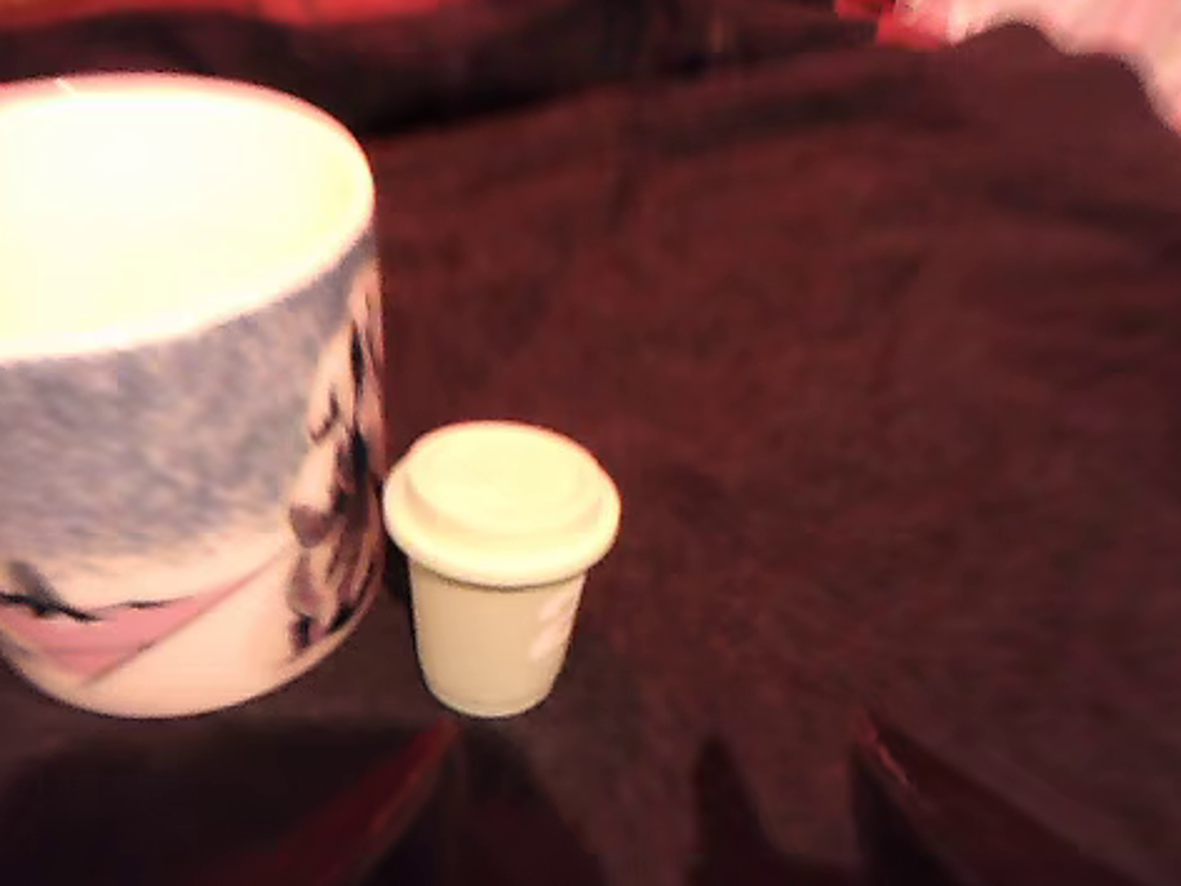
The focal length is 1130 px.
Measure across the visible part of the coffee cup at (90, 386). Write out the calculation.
Physical size: about 10.7 cm
Opposite edges: (85, 77), (97, 712)
Apparent size = sqrt((97 - 85)^2 + (712 - 77)^2) = 635 px
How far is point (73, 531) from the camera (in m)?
0.158
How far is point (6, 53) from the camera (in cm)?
33.5
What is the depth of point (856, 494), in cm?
23.1
